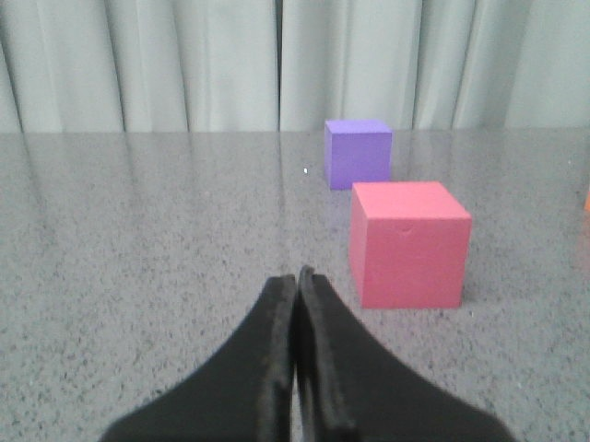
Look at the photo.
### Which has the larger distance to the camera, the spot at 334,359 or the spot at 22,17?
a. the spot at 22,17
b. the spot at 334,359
a

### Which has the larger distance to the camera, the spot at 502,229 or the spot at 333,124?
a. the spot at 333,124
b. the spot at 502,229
a

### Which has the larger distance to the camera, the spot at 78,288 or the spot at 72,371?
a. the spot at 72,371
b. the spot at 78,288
b

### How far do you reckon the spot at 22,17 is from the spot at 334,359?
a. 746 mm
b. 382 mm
a

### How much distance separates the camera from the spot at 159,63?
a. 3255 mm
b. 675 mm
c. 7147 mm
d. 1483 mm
b

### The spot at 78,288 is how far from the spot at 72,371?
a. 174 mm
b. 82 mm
b

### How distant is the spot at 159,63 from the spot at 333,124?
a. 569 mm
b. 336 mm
b

